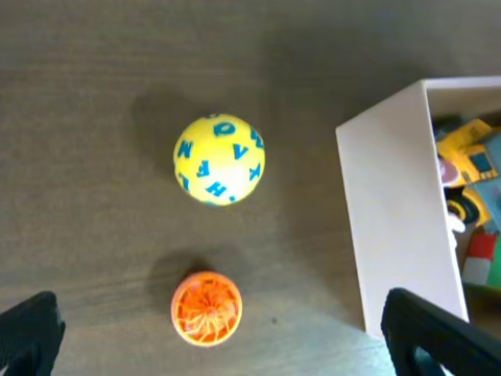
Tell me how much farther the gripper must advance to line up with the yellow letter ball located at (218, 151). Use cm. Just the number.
13.8

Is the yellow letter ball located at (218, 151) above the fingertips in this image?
yes

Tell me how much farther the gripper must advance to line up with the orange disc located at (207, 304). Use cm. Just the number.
10.9

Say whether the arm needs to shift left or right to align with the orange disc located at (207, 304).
left

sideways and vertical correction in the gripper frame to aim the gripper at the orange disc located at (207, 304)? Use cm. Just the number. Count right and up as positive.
(-1.2, -10.7)

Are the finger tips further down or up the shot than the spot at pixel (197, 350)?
up

